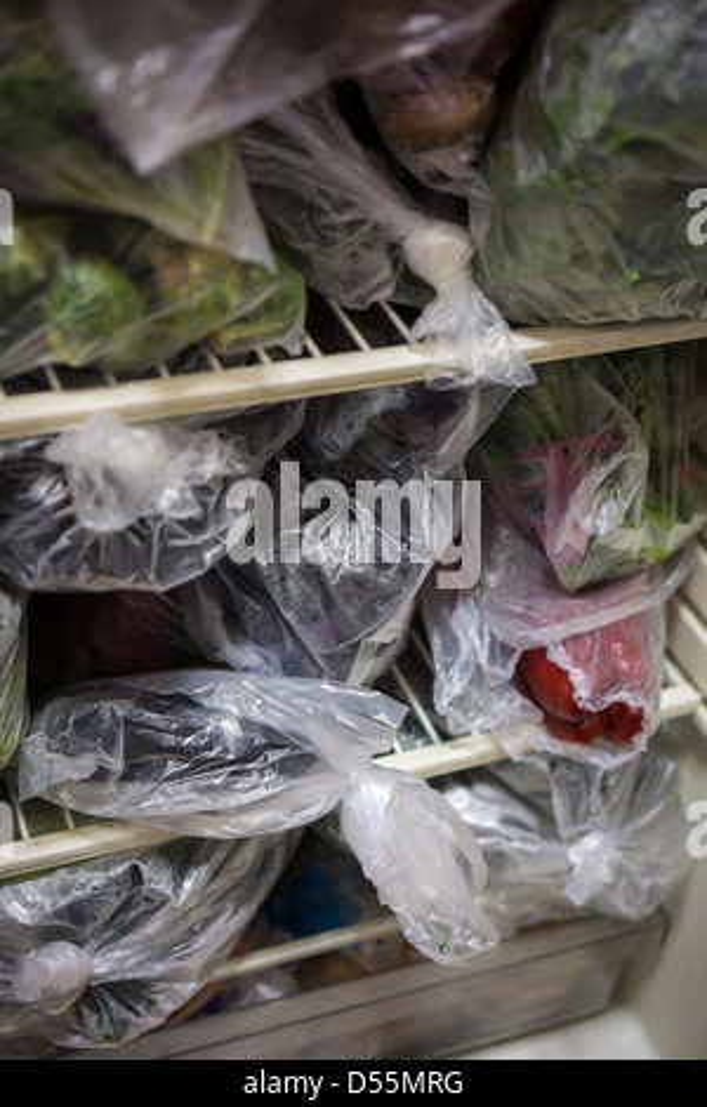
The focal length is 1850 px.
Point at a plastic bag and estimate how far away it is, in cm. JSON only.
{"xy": [265, 780], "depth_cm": 108.5}
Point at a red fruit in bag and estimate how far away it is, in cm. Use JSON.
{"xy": [552, 686], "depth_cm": 113.4}
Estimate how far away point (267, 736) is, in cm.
109.0
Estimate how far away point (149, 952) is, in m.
1.153
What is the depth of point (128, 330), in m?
0.925
